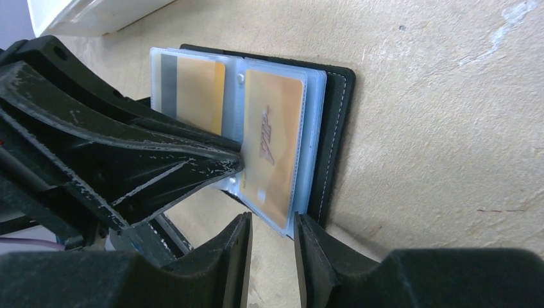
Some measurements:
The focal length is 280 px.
the black card holder @ <340, 75> separation from fingertips:
7 cm
the orange-yellow credit card @ <274, 91> separation from fingertips:
6 cm
